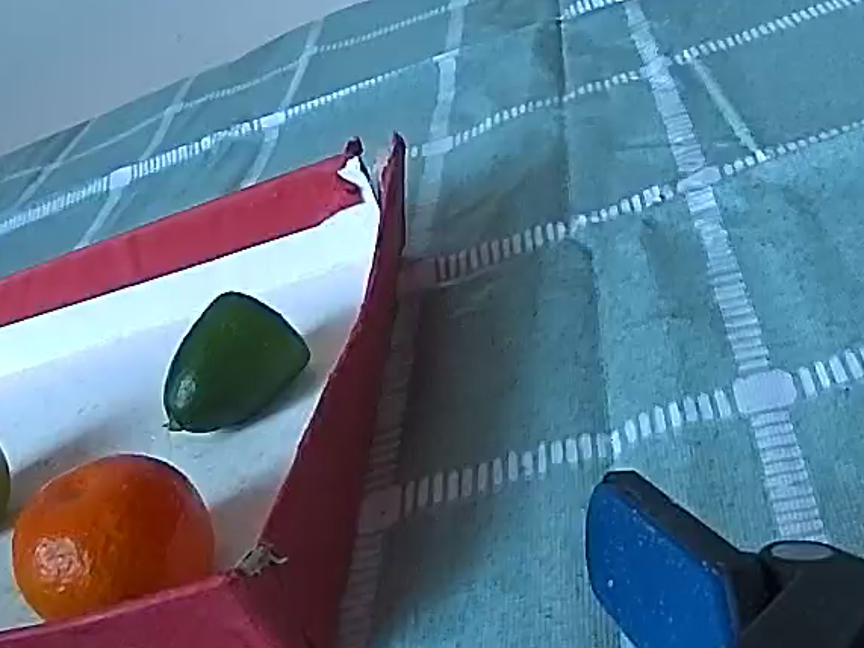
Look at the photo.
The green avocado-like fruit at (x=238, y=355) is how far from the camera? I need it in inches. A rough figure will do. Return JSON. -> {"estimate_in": 12}
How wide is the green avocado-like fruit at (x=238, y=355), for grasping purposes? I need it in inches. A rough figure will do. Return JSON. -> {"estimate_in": 1}
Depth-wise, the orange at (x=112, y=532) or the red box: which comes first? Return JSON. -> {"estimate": "red box"}
